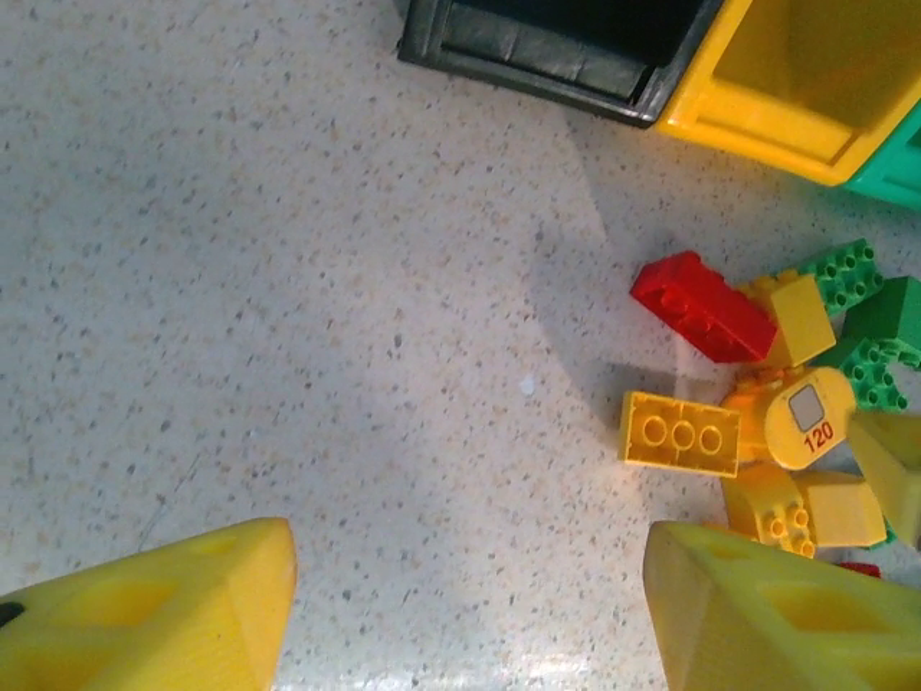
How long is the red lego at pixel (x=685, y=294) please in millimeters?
about 70mm
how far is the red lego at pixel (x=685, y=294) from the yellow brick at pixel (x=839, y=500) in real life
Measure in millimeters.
about 140mm
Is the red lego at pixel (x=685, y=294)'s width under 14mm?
no
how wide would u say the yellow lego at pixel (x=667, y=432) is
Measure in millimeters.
about 31mm
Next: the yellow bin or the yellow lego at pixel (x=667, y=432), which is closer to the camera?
the yellow lego
